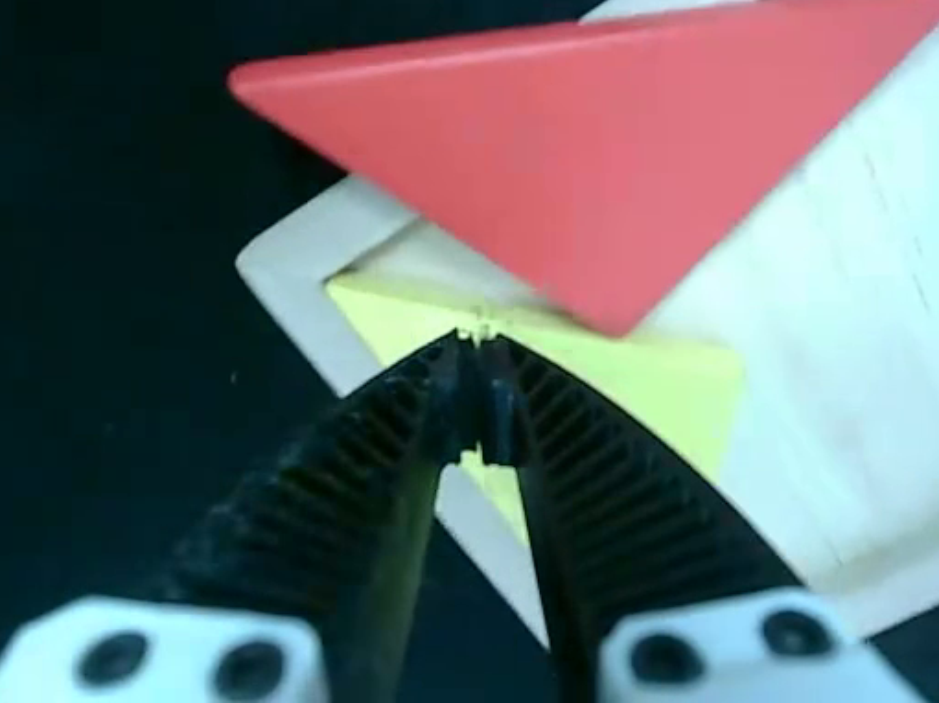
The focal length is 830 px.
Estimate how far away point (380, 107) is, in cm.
11.3
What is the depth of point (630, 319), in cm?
13.0
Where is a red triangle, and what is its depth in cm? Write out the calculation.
Pixel: (580, 142)
Endpoints: (590, 22), (627, 329)
Size in pixels = sqrt((627 - 590)**2 + (329 - 22)**2) = 309 px
Real size ~ 4.7 cm
Depth = focal length * real size / size in pixels = 830 * 4.7 / 309 = 12.6 cm
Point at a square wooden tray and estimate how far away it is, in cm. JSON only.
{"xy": [912, 262], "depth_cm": 13.8}
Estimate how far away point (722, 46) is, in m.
0.112
